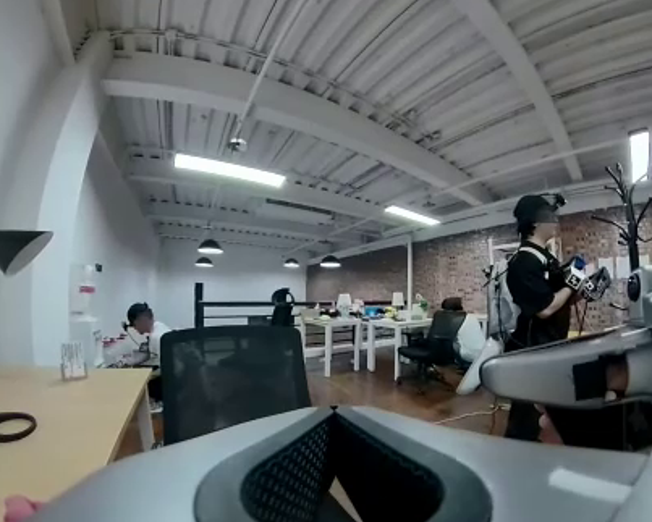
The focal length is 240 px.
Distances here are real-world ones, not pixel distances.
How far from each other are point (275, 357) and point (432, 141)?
3164mm

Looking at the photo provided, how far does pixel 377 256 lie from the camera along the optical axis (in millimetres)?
5595

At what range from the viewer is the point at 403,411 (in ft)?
6.472

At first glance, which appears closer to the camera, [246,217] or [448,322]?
[448,322]

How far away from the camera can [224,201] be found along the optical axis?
4576 mm

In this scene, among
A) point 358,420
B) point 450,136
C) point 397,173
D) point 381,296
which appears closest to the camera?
point 358,420

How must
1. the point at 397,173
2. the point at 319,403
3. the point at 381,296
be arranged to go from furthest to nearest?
the point at 381,296 > the point at 397,173 > the point at 319,403

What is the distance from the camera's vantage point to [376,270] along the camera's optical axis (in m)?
5.514

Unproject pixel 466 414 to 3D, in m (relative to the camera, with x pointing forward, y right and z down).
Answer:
(1.803, 1.322, 1.398)

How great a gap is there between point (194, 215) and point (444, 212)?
500.3 cm

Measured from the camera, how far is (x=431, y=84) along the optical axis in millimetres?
1982

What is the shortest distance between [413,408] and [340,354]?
7.350ft

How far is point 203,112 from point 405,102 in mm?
2093

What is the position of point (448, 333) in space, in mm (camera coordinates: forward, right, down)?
(2710, 1515, 867)

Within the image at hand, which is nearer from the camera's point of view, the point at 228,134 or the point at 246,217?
the point at 228,134

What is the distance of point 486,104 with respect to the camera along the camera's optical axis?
2.070m

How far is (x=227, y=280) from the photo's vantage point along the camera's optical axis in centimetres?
492.2

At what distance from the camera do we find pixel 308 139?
2.956m

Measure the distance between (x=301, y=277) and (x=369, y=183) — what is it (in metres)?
2.649

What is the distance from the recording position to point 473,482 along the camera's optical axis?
4.3cm

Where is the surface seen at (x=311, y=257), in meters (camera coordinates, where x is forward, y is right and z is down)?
(5.647, -0.336, -0.080)

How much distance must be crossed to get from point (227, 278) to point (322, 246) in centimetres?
222.6
